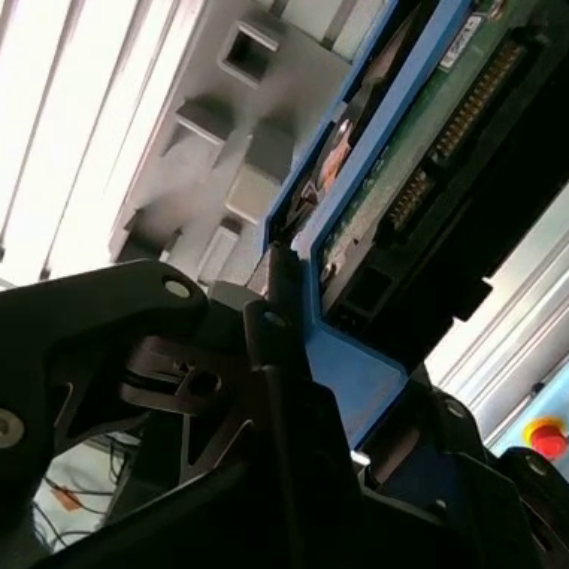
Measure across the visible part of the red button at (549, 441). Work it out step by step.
Actual span ≈ 3.1 cm
Endpoints: (537, 429), (562, 454)
Apparent span = √((562 − 537)² + (454 − 429)²) = 35 px
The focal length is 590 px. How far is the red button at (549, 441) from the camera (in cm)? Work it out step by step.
Depth = focal length × actual span / apparent span = 590 × 3.1 / 35 = 52.3 cm
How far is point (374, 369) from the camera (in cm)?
13.1
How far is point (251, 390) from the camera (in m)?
0.101
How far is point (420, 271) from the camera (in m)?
0.125
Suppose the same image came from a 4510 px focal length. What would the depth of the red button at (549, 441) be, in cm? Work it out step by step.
Depth = focal length × actual span / apparent span = 4510 × 3.1 / 35 = 399.5 cm
